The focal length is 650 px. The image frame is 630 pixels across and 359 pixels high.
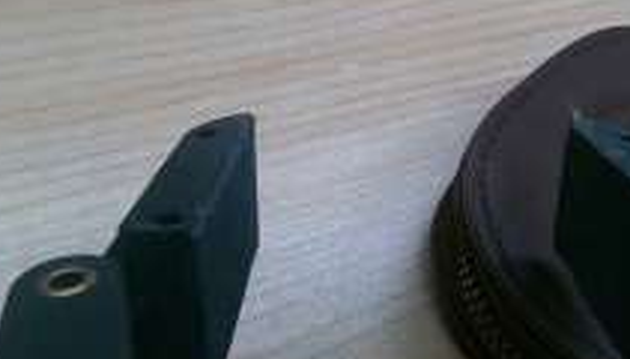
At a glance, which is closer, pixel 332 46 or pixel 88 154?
pixel 88 154

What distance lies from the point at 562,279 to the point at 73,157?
0.341ft

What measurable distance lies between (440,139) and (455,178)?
0.073 feet

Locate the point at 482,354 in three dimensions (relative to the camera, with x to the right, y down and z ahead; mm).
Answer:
(34, 35, 132)

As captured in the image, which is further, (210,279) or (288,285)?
(288,285)

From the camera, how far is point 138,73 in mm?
161

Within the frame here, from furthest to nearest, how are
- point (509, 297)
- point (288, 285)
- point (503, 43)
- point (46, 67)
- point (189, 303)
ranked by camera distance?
1. point (503, 43)
2. point (46, 67)
3. point (288, 285)
4. point (509, 297)
5. point (189, 303)

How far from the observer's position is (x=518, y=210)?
0.121 m

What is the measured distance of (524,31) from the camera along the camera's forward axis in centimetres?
19.4

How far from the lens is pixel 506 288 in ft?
0.366

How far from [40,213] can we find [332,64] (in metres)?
0.081

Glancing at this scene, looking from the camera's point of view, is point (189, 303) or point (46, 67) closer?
point (189, 303)

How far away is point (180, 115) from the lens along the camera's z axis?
15.6 cm

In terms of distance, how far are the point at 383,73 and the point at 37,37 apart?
0.292 ft

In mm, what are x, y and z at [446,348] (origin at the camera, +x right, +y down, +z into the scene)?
(27, 34, 132)

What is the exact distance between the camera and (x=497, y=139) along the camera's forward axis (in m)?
0.130

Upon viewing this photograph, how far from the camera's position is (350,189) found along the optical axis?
15.1 cm

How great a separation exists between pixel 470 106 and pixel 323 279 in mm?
67

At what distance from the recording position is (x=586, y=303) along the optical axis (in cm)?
11.2

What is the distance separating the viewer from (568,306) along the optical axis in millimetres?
111

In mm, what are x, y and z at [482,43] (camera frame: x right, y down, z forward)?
(50, -40, 188)

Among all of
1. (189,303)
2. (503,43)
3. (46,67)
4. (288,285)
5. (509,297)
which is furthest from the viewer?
(503,43)

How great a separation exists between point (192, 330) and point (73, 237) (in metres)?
0.068
